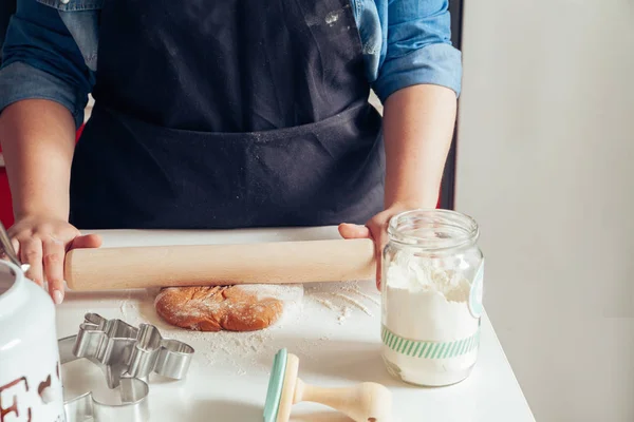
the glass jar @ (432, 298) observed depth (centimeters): 95.8
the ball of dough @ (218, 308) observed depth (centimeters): 108.2
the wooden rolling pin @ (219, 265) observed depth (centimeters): 112.9
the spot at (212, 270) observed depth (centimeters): 112.7
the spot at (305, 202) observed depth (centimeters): 136.2
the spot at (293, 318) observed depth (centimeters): 110.1
